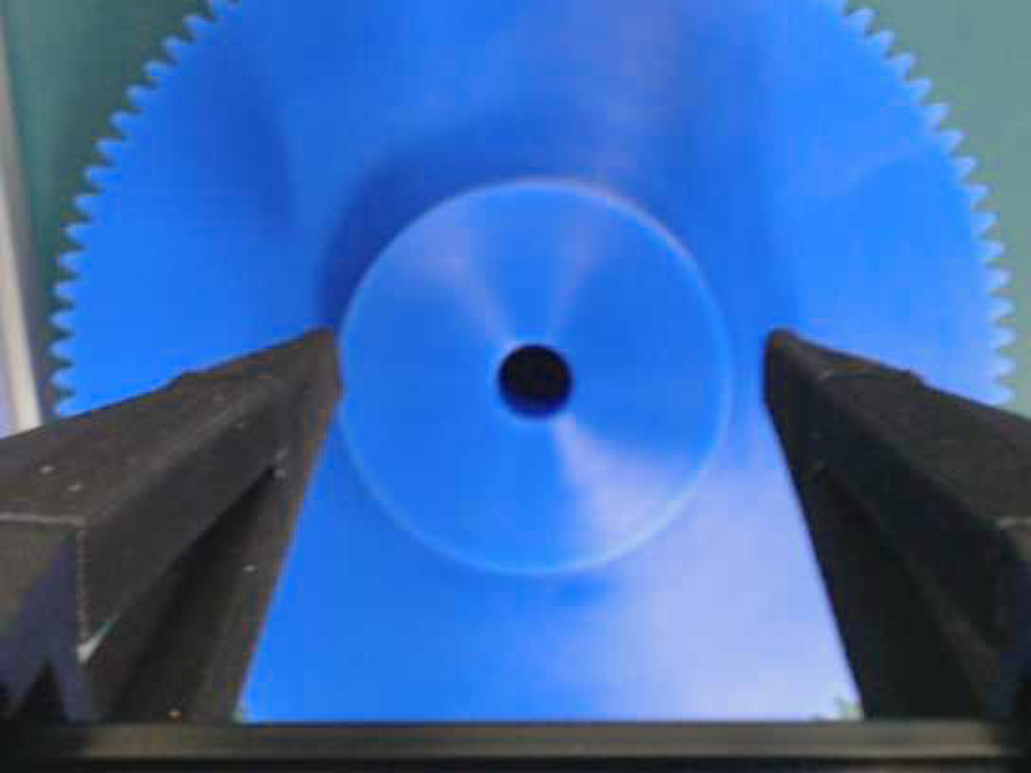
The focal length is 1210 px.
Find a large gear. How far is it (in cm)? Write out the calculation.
Position in the image: (531, 203)
Endpoints: (65, 300), (997, 296)
Span in pixels = √((997 − 65)² + (300 − 296)²) = 932 px
Real span ≈ 15.5 cm
Distance = focal length × real span / span in pixels = 1210 × 15.5 / 932 = 20.1 cm
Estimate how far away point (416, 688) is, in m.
0.204
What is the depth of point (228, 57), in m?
0.195
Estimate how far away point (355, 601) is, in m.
0.203
